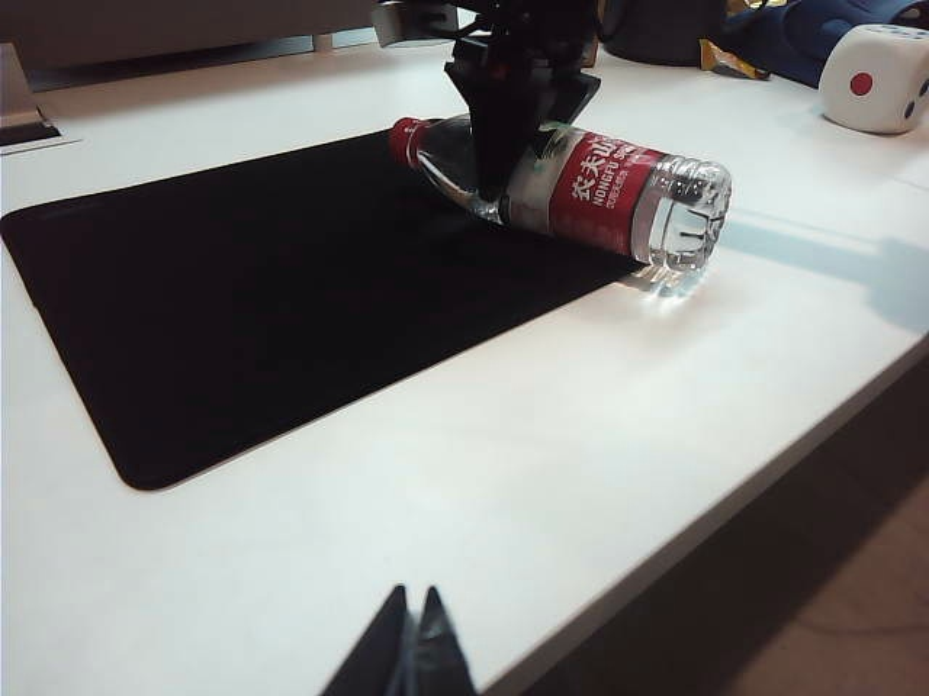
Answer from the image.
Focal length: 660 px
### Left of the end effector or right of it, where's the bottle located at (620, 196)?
Right.

